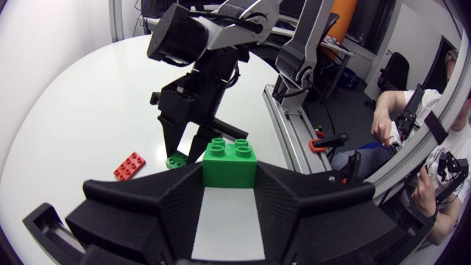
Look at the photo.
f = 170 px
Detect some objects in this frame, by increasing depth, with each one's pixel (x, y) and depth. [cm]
1. red toy brick: [129, 168], 25.4 cm
2. orange cylinder: [345, 9], 132.2 cm

